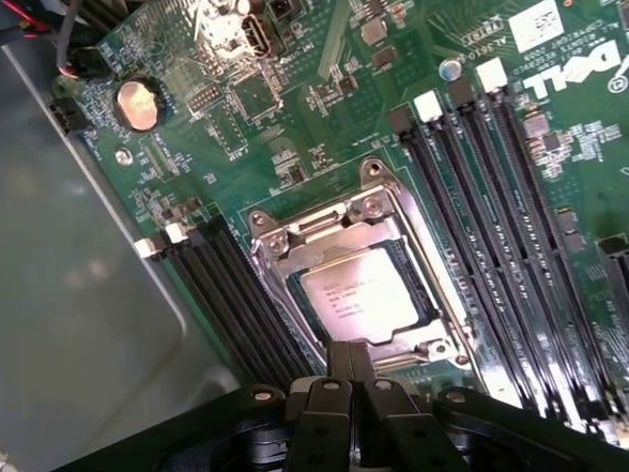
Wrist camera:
The coin battery at 138,102 and the spot at pixel 581,204 differ in depth, and the closer of them is the spot at pixel 581,204.
Seen from the camera, the silvery cpu cover at 291,237 lies at a depth of 0.18 metres.
Measured point to point, the spot at pixel 581,204 and the coin battery at 138,102 are 0.18 metres apart.
Looking through the camera, the spot at pixel 165,383 is about 0.19 metres away.
Of the spot at pixel 442,423 and the spot at pixel 396,138, the camera is farther from the spot at pixel 396,138.
In the real scene, the silvery cpu cover at 291,237 and the spot at pixel 442,423 are separated by 0.10 metres, point to point.
From the viewpoint of this photo, the spot at pixel 63,325 is 0.16 metres away.
Measured in 3D, the distance from the spot at pixel 347,280 to the spot at pixel 396,138 is 0.06 metres.
